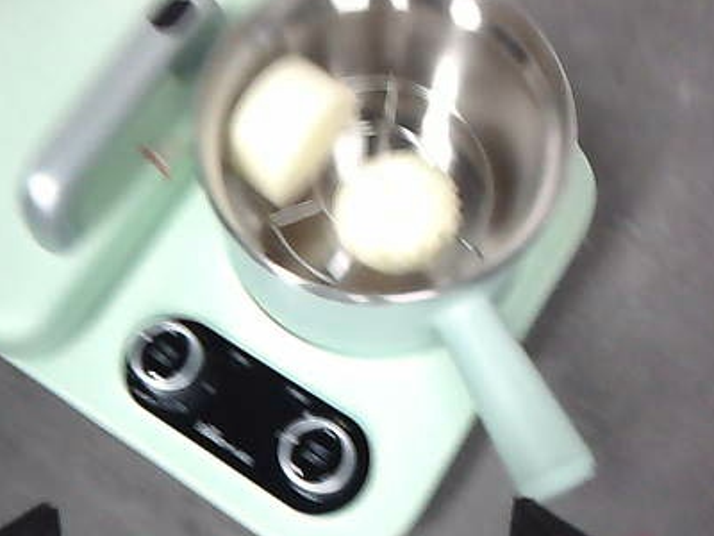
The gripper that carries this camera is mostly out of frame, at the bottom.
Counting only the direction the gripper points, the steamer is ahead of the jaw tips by 28.7 centimeters.
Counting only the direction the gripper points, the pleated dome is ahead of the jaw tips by 23.3 centimeters.
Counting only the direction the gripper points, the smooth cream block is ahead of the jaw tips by 25.4 centimeters.
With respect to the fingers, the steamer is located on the right.
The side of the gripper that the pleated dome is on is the right.
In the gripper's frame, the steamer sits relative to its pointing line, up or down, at 2.3 centimeters up.
